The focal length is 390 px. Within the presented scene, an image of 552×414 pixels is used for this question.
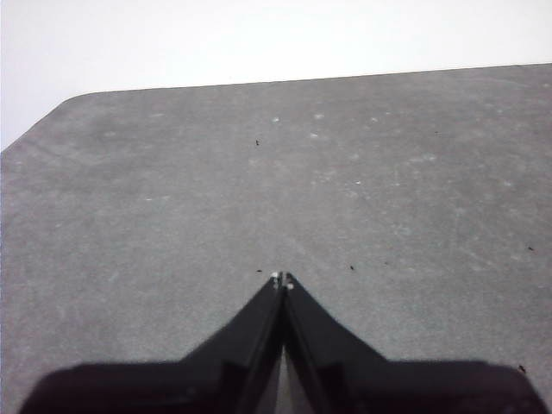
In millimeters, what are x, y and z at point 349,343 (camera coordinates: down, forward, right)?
(30, 86, 15)

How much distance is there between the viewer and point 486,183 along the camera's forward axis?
40.5cm

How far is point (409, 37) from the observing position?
0.71 m

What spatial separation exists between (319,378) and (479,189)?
1.243 ft

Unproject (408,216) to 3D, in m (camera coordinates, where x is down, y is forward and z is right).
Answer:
(0.009, 0.361, 0.116)

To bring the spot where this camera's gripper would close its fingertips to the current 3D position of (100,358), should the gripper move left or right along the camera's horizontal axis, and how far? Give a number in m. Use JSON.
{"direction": "left", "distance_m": 0.115}

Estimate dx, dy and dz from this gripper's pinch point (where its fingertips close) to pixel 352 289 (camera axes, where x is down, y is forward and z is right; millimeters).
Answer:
(33, 156, 52)

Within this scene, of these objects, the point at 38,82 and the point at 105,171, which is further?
the point at 38,82

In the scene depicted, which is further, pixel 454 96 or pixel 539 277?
pixel 454 96

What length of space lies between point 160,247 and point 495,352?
26.1cm

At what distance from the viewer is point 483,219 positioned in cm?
35.4

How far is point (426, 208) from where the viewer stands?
0.37 meters

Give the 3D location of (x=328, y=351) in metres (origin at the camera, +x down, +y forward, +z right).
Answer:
(0.030, 0.082, 0.010)

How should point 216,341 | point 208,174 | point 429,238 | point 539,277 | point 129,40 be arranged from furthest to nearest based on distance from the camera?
1. point 129,40
2. point 208,174
3. point 429,238
4. point 539,277
5. point 216,341

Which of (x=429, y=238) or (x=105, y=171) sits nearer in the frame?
(x=429, y=238)

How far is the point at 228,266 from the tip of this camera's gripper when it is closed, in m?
0.19

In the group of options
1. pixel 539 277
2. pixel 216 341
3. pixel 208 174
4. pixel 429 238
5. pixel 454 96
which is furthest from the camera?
pixel 454 96

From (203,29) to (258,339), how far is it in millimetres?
695

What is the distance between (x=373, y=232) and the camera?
0.34 m

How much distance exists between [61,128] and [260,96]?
312 mm

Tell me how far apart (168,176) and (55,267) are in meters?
0.16

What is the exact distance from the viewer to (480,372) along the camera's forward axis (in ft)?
0.18

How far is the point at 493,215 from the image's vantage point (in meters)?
0.36

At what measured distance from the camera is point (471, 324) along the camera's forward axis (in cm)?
25.8

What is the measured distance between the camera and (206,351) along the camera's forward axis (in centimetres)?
8.2

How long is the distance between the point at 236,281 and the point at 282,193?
13.1cm

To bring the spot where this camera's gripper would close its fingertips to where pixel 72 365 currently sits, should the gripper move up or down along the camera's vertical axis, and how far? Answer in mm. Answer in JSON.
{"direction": "down", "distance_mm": 72}
